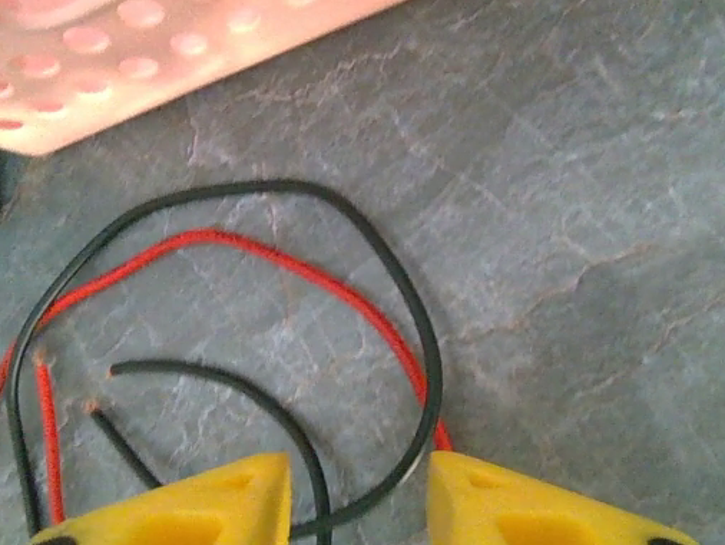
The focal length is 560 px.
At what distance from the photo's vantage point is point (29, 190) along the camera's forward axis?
17.3 cm

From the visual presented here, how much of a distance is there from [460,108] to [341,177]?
0.105ft

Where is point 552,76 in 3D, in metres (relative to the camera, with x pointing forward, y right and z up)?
(0.119, 0.041, 0.042)

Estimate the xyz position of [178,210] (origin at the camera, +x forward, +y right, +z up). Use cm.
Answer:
(15.2, -5.0, 1.7)

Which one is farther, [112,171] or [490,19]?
[112,171]

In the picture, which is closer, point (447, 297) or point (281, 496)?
point (281, 496)

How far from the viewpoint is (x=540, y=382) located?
0.116m

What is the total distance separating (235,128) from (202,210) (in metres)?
0.023

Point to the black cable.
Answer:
(282, 187)

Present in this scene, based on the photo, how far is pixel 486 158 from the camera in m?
0.123

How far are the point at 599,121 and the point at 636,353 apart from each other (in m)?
0.048

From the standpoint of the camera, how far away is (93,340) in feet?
0.521

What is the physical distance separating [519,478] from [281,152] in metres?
0.096

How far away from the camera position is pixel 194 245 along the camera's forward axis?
0.149 meters

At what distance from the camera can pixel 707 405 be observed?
0.105 metres

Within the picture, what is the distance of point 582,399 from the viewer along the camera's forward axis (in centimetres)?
11.3

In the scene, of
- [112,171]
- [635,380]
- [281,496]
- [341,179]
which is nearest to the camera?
[281,496]

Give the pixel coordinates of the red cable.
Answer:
(212, 235)

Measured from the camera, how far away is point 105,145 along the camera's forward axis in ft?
0.535
